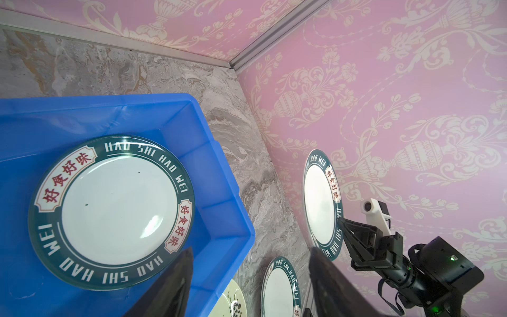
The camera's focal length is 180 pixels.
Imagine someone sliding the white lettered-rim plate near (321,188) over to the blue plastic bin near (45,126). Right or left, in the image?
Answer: Left.
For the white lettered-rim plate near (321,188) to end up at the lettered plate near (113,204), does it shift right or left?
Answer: Left.
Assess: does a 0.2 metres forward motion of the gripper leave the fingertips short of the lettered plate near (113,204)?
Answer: No.
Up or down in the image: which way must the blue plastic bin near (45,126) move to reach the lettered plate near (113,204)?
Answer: Down.
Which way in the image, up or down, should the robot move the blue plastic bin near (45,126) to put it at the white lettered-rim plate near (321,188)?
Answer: Down.
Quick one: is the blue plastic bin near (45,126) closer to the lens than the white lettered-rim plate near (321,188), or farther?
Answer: Closer.
